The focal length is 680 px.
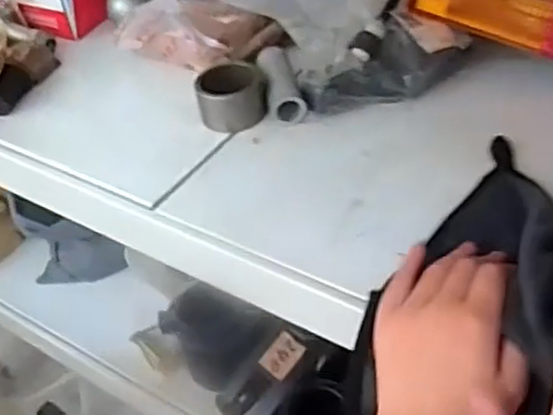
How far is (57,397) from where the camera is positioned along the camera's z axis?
110.9cm

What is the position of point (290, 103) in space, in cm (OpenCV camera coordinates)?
(1.2, -8.7, 56.7)

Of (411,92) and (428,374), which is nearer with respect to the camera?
(428,374)

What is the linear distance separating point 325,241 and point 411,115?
0.149 m

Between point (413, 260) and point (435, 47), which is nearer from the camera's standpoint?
point (413, 260)

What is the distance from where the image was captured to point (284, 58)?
2.026 ft

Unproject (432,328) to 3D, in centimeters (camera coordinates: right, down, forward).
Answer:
(8.8, 6.8, 38.1)

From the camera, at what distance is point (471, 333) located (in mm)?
368

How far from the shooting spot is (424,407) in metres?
0.363

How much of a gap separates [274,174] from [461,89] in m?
0.186

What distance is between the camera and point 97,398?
108.3 cm

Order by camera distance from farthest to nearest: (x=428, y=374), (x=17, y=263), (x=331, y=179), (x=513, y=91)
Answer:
1. (x=17, y=263)
2. (x=513, y=91)
3. (x=331, y=179)
4. (x=428, y=374)

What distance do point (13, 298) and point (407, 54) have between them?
70.6 centimetres

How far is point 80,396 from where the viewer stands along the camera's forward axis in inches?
43.31

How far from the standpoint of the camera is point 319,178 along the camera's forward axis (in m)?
0.532

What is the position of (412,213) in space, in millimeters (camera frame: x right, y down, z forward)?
(99, 4, 490)

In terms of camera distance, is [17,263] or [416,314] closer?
[416,314]

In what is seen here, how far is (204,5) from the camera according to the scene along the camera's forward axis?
65.0 centimetres

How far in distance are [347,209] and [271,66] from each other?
0.163 m

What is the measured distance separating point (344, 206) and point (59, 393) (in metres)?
0.781

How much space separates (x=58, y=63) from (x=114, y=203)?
0.710ft

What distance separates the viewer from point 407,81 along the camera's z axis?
0.561m

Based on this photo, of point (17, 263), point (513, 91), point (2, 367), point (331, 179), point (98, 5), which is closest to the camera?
point (331, 179)
